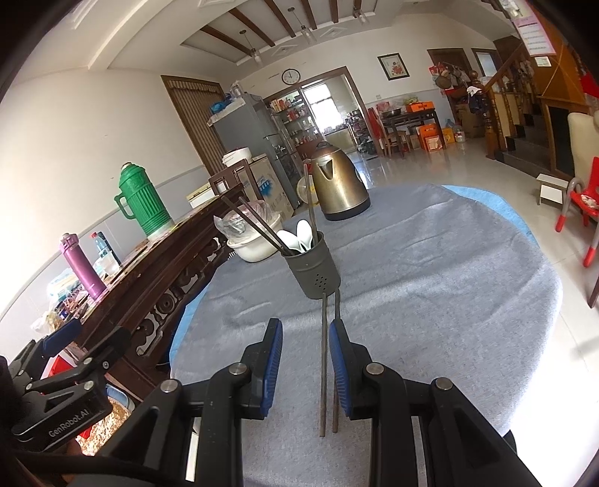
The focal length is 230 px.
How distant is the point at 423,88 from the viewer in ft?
10.038

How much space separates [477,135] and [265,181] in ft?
13.430

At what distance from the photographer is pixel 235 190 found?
101.2 cm

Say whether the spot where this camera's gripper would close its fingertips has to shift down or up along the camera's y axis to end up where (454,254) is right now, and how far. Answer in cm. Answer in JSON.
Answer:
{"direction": "up", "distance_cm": 5.3}

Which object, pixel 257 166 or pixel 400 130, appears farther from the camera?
pixel 400 130

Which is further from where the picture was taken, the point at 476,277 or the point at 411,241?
the point at 411,241

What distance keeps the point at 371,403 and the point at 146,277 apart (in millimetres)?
639

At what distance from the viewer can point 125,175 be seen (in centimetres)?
62.2

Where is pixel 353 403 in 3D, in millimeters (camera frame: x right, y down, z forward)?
(17, 47, 66)

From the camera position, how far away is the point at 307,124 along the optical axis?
4031mm

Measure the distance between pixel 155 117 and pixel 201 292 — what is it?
2.294 meters

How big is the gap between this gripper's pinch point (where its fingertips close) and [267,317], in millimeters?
324

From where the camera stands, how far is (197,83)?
7.868 feet

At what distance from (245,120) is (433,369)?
3.210 metres

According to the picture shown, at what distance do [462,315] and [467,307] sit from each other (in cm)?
1.6

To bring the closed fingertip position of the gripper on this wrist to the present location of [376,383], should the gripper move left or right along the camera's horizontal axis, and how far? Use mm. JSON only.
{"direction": "right", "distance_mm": 24}

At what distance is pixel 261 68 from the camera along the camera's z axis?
3.285 meters

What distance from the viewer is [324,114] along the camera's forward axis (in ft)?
13.152

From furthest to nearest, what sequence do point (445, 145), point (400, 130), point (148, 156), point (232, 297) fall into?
point (400, 130), point (445, 145), point (148, 156), point (232, 297)

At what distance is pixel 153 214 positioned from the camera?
71.6cm

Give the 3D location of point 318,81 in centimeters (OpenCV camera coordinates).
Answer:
(29.9, -353.2, 342.6)

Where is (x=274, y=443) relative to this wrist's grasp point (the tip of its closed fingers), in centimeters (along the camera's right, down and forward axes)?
(-3.6, 18.4, 9.0)

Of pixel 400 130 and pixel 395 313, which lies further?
pixel 400 130

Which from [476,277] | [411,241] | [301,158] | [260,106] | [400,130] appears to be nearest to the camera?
[476,277]

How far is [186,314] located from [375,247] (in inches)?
20.73

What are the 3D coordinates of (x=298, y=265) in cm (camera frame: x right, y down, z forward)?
(-0.9, 0.3, 39.0)

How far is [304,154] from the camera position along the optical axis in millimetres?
4201
